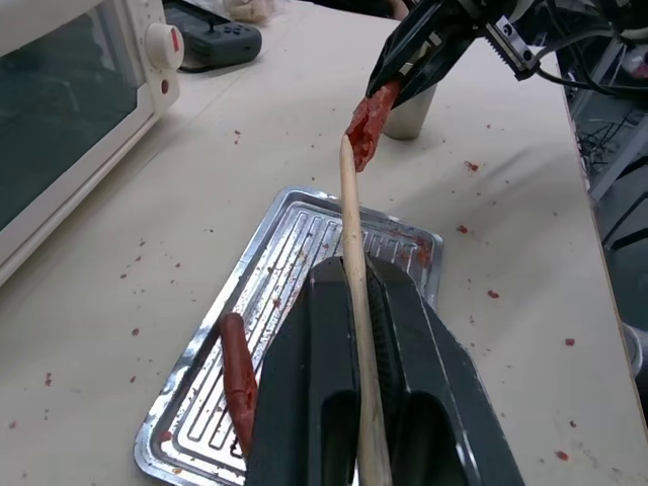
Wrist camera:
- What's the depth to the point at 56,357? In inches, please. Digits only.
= 9.3
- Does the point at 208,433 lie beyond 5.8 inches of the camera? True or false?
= true
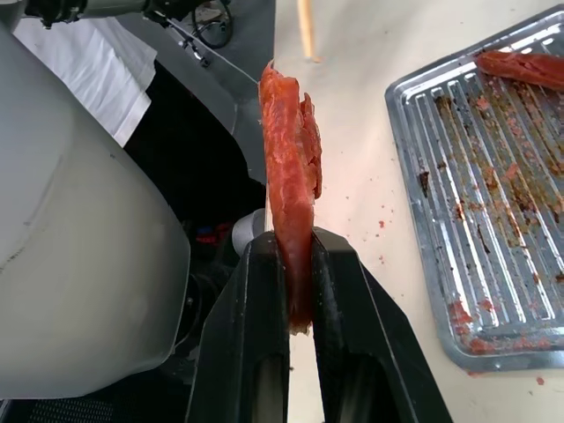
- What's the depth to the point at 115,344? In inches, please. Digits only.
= 10.1
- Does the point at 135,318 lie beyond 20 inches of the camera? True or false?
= false
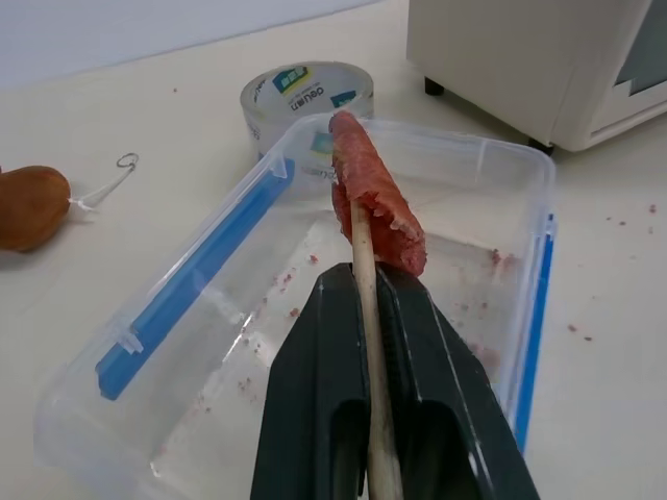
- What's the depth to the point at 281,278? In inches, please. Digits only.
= 9.2
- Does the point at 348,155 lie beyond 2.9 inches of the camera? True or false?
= true
